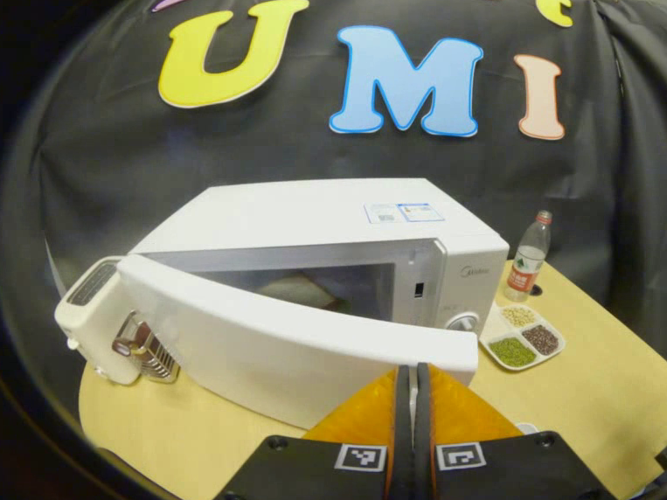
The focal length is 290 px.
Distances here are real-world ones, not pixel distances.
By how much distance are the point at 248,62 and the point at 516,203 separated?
76.3 cm

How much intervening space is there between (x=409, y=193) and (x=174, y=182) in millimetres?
501

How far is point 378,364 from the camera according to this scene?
0.486 feet

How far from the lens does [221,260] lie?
0.913 feet

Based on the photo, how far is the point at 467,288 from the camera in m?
0.285

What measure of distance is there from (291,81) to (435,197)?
40.8 centimetres

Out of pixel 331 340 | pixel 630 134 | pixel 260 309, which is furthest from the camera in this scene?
pixel 630 134

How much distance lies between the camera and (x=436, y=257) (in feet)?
0.897

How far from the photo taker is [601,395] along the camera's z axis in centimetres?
24.4

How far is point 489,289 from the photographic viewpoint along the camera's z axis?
0.946 ft

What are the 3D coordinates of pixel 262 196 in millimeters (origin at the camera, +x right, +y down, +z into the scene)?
(-116, -94, 431)

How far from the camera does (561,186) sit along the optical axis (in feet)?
1.874

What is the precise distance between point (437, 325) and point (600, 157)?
0.819 m

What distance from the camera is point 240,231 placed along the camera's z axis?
308 mm

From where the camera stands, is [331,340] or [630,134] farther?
[630,134]

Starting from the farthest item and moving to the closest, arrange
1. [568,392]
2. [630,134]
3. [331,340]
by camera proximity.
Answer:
[630,134], [568,392], [331,340]

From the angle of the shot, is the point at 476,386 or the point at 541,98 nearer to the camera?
the point at 476,386

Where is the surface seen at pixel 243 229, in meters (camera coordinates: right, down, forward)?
(-0.106, -0.026, 0.313)

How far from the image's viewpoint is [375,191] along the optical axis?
1.409 ft

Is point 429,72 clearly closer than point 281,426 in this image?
No

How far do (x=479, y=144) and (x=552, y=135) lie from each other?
9.99 inches

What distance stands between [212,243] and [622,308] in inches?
44.30

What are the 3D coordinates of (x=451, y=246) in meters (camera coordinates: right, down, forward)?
(0.118, -0.004, 0.262)
